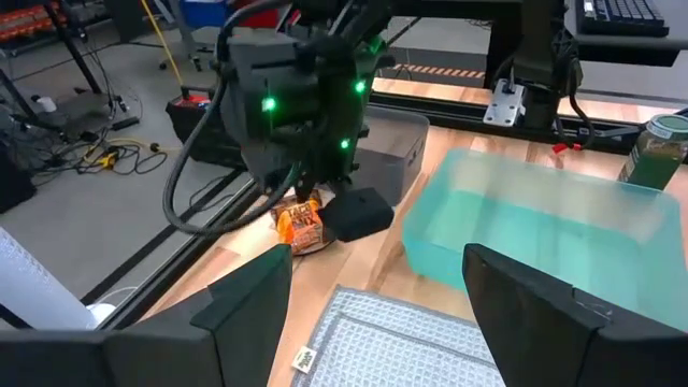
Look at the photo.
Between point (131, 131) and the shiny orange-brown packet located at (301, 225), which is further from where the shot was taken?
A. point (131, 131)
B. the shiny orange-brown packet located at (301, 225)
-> A
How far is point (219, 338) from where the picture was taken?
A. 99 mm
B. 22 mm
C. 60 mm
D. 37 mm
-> C
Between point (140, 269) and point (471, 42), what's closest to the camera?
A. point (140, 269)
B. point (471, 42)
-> A
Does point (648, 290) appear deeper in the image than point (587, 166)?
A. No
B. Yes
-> A
